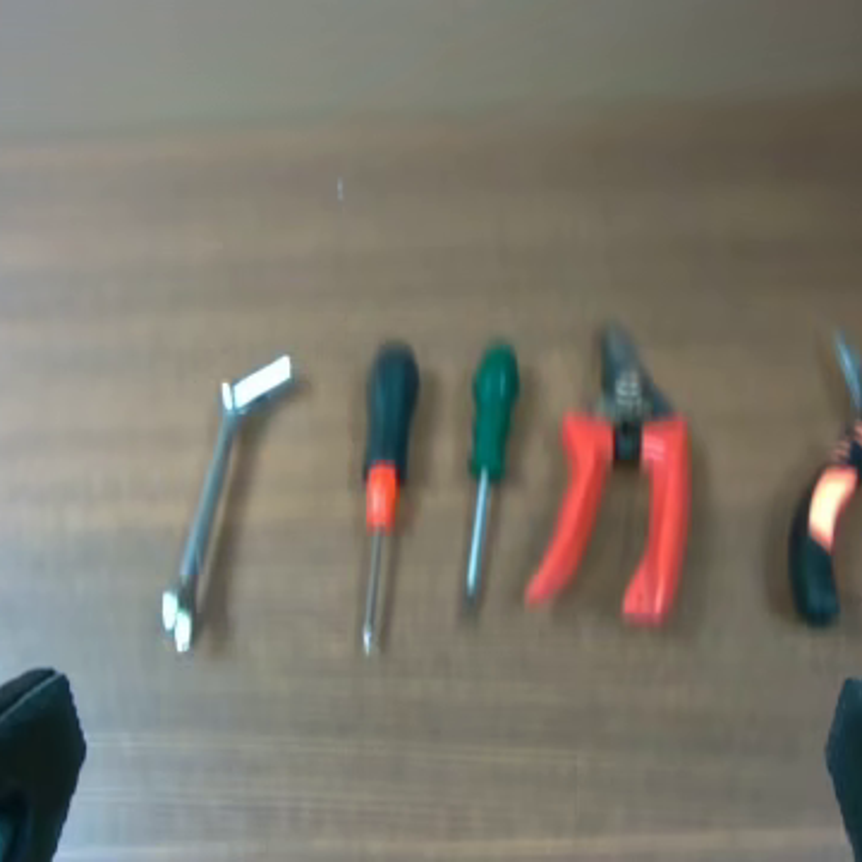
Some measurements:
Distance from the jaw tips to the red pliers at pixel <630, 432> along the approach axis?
~21 centimetres
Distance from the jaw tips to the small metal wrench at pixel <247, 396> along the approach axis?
~25 centimetres
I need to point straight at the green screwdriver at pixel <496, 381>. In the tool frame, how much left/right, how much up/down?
2 centimetres to the right, then 5 centimetres down
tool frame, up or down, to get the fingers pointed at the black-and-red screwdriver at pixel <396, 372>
Down
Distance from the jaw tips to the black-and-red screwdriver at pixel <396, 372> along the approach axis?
~25 centimetres
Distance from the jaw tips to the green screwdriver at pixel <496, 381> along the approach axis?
~24 centimetres
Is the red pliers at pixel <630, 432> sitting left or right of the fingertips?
Right
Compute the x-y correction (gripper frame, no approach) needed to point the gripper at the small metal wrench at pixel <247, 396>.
9 centimetres to the left, then 6 centimetres down
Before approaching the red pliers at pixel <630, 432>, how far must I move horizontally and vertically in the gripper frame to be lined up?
7 centimetres to the right, then 6 centimetres down
